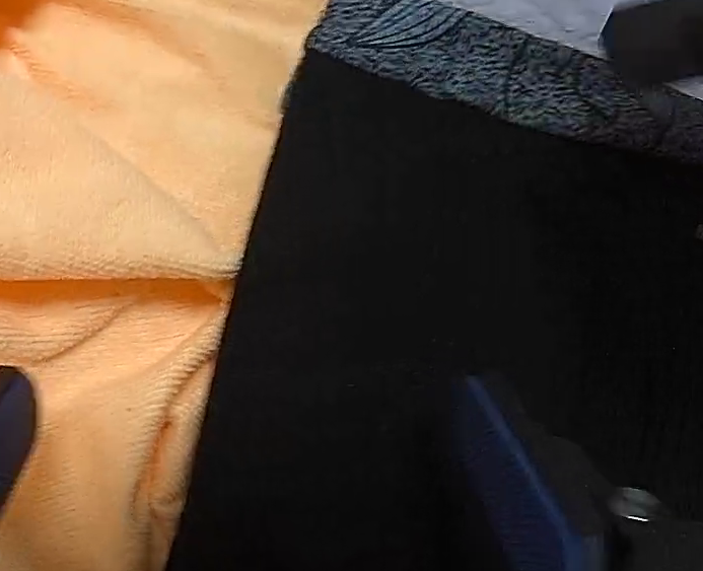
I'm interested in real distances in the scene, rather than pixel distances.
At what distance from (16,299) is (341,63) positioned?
0.111m

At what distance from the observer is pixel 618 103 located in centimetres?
19.2

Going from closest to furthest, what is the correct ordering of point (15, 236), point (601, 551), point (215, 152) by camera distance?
point (601, 551) → point (15, 236) → point (215, 152)

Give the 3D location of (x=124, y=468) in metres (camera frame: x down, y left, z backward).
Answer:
(0.045, 0.052, -0.139)

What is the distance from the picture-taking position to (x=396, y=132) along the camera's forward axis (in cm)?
17.5

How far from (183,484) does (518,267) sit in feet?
0.357

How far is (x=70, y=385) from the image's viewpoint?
13.9 cm

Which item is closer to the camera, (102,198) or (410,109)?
(102,198)

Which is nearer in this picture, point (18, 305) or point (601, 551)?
point (601, 551)

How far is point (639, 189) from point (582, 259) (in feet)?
0.120

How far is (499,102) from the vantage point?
0.603 feet

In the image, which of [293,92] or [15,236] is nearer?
[15,236]

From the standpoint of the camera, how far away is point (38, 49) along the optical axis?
156 millimetres

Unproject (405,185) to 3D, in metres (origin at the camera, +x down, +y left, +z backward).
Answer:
(-0.028, -0.015, -0.173)

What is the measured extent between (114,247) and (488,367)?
0.104 metres

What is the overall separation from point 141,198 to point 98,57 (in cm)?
5.5

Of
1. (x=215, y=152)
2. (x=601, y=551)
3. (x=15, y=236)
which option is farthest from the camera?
(x=215, y=152)

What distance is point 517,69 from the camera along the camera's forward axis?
18.5cm

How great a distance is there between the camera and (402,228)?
17.1cm

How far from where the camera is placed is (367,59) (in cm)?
17.5

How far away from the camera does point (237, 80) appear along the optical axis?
0.178 meters

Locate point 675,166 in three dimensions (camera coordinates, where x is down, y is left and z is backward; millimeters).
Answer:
(-37, -117, -199)

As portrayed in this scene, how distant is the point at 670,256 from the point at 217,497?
158mm
